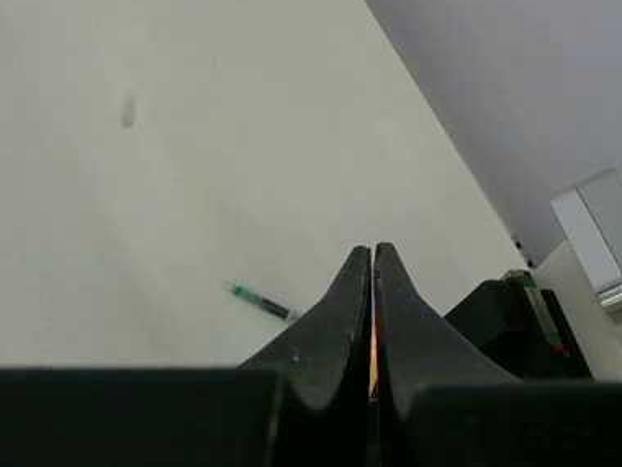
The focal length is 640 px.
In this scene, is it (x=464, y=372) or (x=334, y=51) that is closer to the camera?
(x=464, y=372)

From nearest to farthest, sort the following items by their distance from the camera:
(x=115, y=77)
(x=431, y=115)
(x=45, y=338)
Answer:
(x=45, y=338)
(x=115, y=77)
(x=431, y=115)

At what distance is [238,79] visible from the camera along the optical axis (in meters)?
0.680

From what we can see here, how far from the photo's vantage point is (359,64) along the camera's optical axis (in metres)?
0.796

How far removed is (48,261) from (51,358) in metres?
0.073

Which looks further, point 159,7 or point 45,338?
point 159,7

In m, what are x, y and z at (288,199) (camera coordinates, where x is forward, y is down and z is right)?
(0.657, -0.036, -0.021)

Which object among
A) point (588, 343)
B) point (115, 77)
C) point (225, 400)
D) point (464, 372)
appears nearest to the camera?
point (225, 400)

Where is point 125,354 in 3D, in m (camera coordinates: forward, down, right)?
(0.515, 0.091, -0.140)

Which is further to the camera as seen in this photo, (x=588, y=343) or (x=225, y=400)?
(x=588, y=343)

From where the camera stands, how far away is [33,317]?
49.0 centimetres

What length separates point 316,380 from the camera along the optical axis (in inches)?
3.02

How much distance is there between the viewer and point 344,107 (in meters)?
0.751

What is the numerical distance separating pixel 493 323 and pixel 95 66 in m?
0.492

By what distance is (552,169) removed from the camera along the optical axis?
817 millimetres

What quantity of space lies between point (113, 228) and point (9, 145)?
0.339ft

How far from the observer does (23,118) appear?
1.773 ft

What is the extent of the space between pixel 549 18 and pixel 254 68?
367 millimetres

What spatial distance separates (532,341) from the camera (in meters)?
0.216

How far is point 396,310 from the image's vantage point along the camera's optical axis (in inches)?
4.03

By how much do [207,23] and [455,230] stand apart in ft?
1.226

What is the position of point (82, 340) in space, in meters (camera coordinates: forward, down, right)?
(0.502, 0.078, -0.168)

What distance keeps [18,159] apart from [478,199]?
0.538 metres
